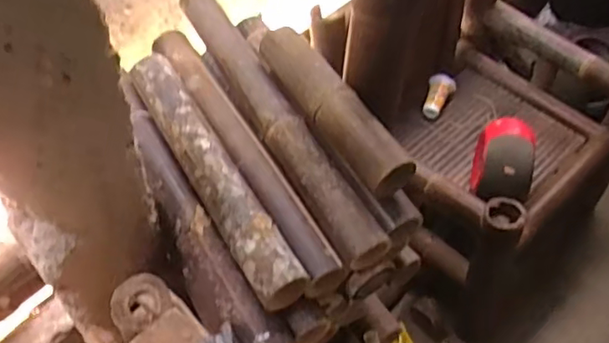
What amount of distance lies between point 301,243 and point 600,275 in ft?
3.890

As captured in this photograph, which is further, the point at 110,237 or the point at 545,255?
the point at 545,255

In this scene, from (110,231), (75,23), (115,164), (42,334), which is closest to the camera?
(75,23)

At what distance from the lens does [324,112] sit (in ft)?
2.706

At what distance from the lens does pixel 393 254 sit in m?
0.892

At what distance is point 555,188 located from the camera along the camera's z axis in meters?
1.394

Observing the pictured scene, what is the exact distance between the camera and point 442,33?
5.034 feet

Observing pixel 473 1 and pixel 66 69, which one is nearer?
pixel 66 69

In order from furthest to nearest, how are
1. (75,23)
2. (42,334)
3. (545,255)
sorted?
(545,255) > (42,334) > (75,23)

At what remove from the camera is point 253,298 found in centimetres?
75.5

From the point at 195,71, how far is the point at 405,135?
726mm

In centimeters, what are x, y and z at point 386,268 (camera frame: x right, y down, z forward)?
(11.4, 13.4, 82.4)

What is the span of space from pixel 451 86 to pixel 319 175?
33.75 inches

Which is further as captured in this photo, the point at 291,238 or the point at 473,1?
the point at 473,1

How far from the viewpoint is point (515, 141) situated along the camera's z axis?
1.229 metres

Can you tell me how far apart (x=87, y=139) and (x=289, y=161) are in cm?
28.6

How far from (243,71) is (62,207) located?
1.195ft

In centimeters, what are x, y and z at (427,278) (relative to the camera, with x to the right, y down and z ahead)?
(33.9, 29.5, 164.2)

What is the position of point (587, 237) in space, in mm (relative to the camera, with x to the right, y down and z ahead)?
(792, 184, 1661)

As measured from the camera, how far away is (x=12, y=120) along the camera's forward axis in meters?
0.565

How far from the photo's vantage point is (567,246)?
1.664 metres

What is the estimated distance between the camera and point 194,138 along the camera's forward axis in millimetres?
841

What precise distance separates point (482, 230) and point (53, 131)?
34.15 inches
